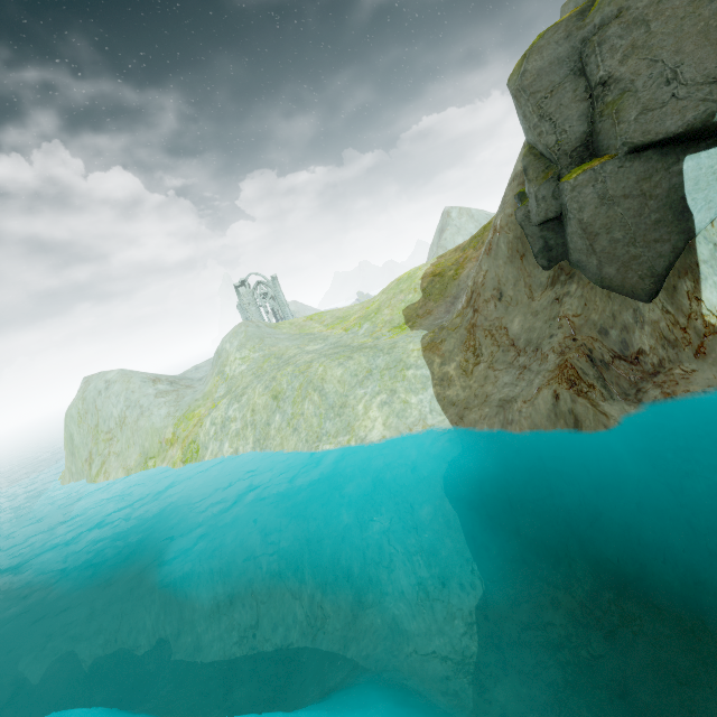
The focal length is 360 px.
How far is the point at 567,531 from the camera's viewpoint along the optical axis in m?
12.5

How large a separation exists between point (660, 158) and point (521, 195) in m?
5.42

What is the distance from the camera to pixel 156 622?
20047mm

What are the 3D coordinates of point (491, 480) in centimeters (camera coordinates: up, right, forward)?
(-483, 527, 1424)

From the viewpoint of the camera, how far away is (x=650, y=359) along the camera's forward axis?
13.1 meters

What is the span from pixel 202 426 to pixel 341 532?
50.8ft

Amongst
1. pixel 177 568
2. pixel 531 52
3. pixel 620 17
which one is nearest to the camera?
pixel 620 17

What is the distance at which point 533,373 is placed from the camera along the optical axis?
14.3 metres

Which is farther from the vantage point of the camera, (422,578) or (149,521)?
(149,521)

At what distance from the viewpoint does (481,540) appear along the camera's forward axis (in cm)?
1346

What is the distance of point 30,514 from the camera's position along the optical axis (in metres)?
35.7

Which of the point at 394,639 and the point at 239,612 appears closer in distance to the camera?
the point at 394,639

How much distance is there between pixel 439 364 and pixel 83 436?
3430 centimetres

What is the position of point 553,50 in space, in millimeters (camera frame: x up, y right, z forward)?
(10850, 6897, 12648)

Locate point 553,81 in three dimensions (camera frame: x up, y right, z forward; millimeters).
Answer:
(9934, 7004, 12844)

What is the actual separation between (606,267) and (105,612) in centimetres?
3224

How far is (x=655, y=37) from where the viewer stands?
11.1 metres

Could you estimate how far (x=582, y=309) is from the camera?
14.2 meters

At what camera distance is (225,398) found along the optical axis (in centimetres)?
2741

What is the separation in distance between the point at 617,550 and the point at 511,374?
22.9 ft

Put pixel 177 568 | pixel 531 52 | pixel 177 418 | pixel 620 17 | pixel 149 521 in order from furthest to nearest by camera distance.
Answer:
pixel 177 418 → pixel 149 521 → pixel 177 568 → pixel 531 52 → pixel 620 17

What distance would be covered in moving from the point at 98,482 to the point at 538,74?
39.2 metres

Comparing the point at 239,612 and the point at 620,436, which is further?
the point at 239,612
